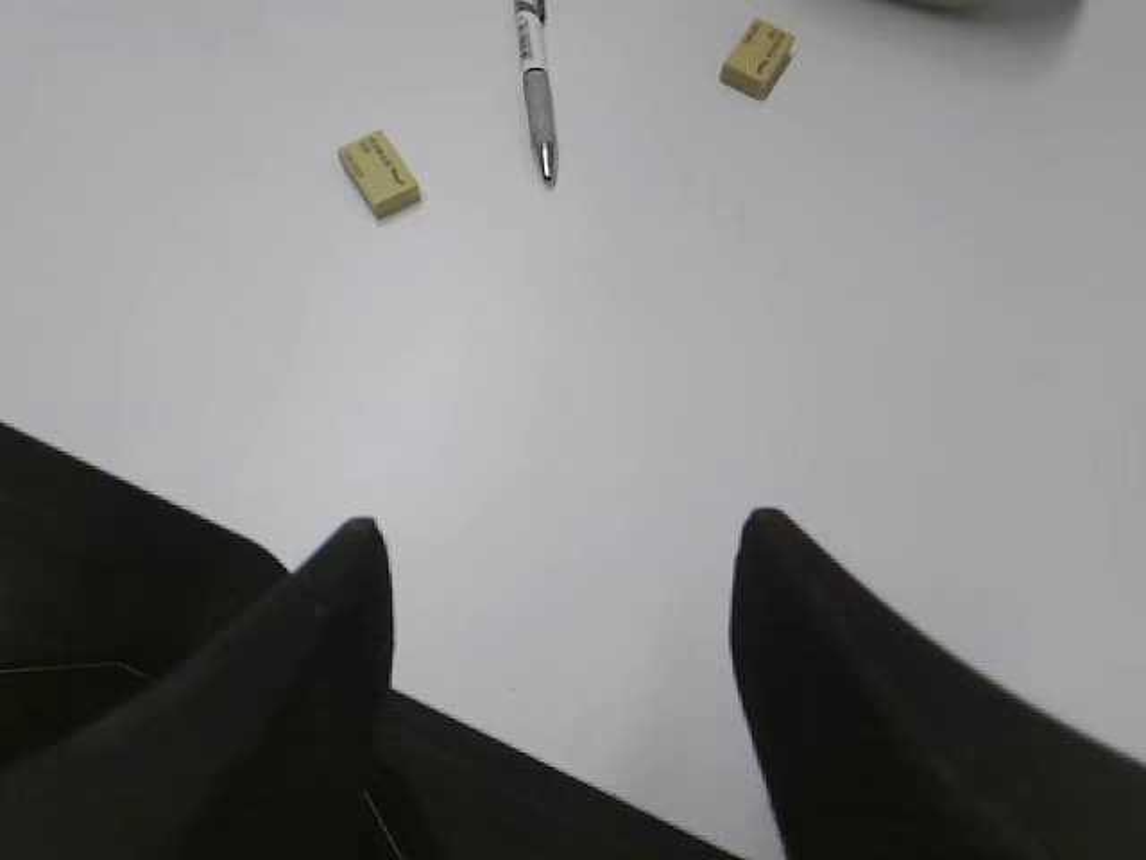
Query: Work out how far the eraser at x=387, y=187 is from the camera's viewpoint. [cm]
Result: 36.0
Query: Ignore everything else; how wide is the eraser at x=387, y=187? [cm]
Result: 2.2
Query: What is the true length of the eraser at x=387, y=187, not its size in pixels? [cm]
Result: 3.3
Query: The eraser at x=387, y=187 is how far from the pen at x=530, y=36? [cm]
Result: 10.1
